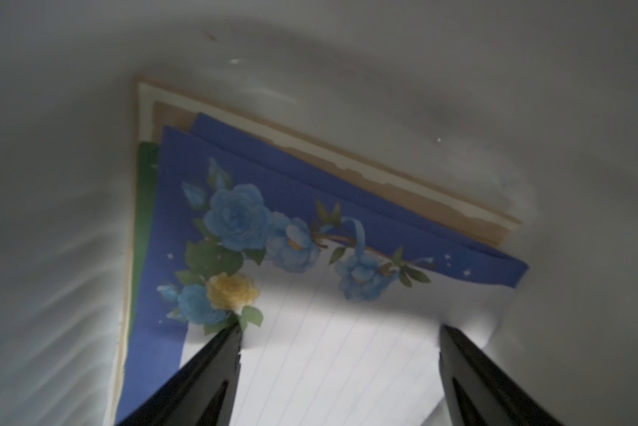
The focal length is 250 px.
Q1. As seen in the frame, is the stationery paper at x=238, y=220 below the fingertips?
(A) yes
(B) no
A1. (B) no

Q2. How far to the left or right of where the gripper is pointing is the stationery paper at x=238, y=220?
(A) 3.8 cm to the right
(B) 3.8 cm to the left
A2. (B) 3.8 cm to the left

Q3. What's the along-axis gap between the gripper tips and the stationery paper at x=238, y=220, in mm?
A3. 12 mm.

